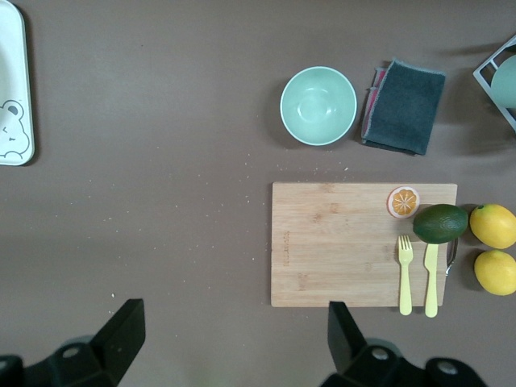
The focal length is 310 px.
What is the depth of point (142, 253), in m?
0.587
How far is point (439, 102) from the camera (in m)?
0.521
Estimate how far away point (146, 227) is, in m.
0.578
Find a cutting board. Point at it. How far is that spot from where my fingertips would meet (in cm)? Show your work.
Where the fingertips would meet: at (239, 308), depth: about 16.4 cm
Cutting board: at (335, 231), depth: about 56.3 cm
Forward = object depth - fingertip depth = 56.3 - 16.4 = 39.9 cm
Right of the fingertips: about 14.8 cm
Down from the fingertips: about 0.7 cm
Distance = sqrt(forward^2 + right^2 + down^2) = sqrt(39.9^2 + 14.8^2 + 0.7^2) = 42.6 cm
